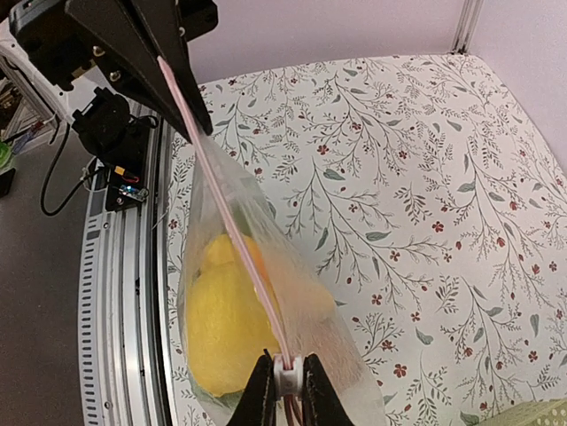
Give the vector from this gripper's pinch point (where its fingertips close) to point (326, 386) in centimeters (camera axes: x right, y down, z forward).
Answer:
(1.0, -0.5, -2.2)

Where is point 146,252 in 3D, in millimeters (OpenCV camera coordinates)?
(-200, 60, 405)

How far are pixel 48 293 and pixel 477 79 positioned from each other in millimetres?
925

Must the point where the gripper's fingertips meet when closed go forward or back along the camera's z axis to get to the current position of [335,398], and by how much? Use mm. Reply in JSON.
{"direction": "back", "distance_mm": 28}

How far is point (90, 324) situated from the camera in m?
0.357

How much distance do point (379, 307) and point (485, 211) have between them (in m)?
0.220

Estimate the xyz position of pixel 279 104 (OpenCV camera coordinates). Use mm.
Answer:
(-9, -189, 514)

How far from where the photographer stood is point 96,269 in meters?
0.397

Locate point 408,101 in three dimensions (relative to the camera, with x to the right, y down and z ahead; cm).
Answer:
(22.6, -19.9, 49.4)

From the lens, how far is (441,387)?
0.285 meters

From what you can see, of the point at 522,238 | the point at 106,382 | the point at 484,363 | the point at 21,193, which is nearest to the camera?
the point at 484,363

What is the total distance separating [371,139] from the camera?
458mm

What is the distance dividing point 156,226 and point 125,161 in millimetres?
125

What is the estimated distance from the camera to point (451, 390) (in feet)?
0.918

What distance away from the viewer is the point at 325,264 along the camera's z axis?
37.4 centimetres

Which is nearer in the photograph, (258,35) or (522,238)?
(522,238)

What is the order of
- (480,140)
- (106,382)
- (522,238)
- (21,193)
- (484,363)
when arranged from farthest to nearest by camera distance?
(21,193)
(480,140)
(522,238)
(106,382)
(484,363)

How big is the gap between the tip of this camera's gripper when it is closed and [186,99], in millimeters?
99

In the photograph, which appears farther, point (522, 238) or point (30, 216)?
point (30, 216)

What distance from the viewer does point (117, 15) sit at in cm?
8.4

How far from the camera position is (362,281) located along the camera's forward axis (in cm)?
35.8

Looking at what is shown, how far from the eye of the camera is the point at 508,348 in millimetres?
290

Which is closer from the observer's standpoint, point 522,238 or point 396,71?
point 522,238

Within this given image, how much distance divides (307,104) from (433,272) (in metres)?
0.343

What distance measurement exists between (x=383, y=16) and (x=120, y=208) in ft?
2.100

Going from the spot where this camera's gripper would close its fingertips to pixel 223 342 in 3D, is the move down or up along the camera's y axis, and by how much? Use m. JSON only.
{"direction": "down", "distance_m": 0.019}

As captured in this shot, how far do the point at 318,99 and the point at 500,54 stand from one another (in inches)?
17.51
